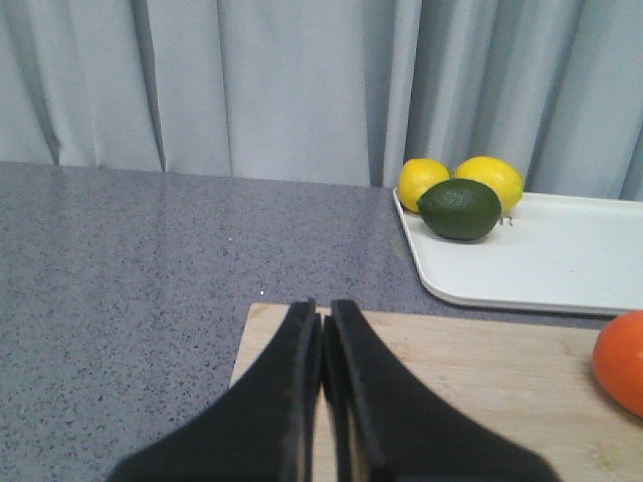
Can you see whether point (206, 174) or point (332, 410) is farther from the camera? Point (206, 174).
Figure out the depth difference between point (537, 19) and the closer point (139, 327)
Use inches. Around 10 inches.
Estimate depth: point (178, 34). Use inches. Around 23 inches.
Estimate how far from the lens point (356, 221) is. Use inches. Around 22 inches.
